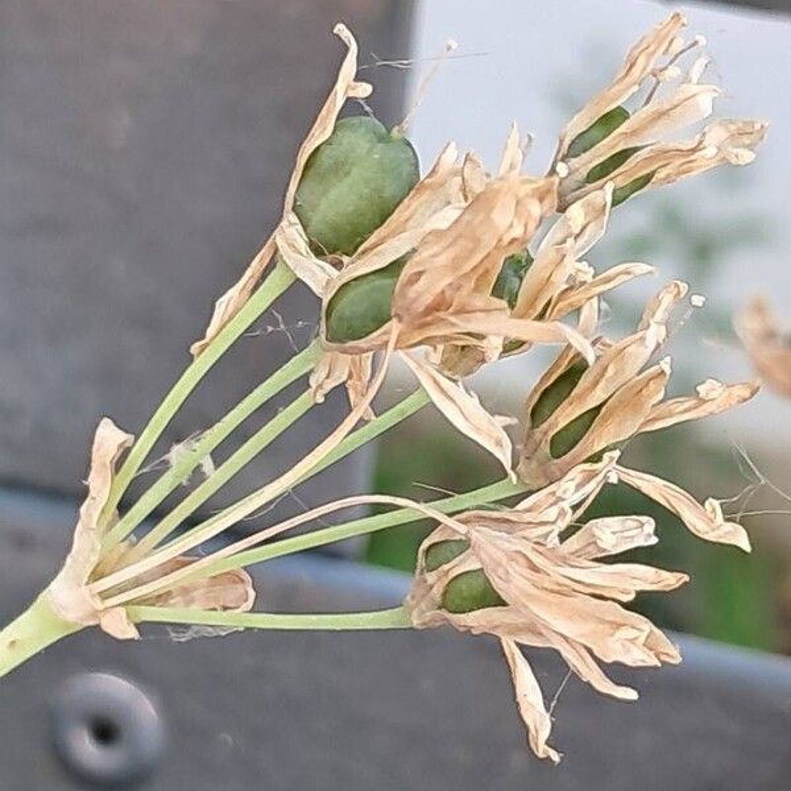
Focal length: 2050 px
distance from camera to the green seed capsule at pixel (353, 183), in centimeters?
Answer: about 10.4 cm
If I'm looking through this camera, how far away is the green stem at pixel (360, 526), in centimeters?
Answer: about 10.4 cm
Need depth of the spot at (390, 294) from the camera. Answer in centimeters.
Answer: about 10.1 cm
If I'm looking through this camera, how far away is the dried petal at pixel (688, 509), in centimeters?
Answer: about 11.1 cm
